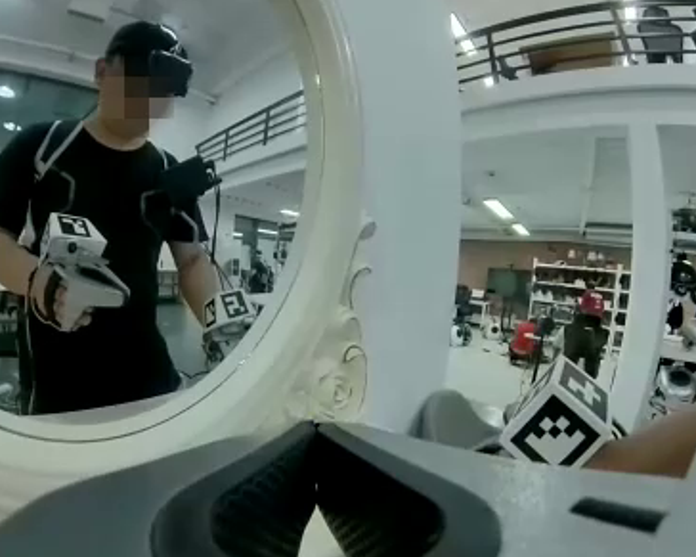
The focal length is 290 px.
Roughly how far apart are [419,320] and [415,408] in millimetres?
244

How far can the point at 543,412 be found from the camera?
0.197 m

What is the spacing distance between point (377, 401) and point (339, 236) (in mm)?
323

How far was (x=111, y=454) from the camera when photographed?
16.1cm

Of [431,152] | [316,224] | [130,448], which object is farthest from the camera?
[431,152]

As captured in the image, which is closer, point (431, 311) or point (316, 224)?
point (316, 224)

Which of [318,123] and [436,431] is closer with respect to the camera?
[318,123]

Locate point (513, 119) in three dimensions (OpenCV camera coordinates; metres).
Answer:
(1.520, -1.416, 2.294)

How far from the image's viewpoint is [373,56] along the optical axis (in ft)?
1.293

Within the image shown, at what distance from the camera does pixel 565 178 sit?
320.1 cm

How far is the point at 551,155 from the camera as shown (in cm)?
263.6

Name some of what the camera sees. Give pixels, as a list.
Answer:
- oval mirror (75, 163)

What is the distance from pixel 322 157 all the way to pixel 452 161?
530 mm

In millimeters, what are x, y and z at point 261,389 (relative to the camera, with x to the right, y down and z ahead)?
(-85, 111, 266)

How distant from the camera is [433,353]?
2.397 ft

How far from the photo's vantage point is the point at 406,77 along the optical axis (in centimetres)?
49.1

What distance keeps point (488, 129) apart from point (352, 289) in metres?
2.830

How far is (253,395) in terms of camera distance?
0.852 feet
